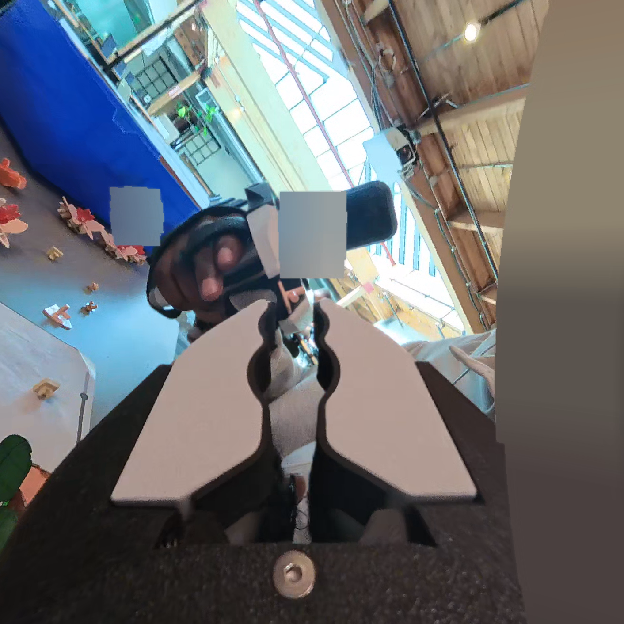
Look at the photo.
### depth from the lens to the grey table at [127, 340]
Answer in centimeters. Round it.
about 30 centimeters

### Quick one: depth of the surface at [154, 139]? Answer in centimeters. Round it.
about 251 centimeters

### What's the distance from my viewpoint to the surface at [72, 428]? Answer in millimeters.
about 179 millimeters

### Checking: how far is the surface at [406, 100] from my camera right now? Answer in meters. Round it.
about 4.23 meters

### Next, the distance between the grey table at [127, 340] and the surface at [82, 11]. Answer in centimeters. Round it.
about 685 centimeters

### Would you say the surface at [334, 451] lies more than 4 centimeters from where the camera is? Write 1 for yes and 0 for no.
1

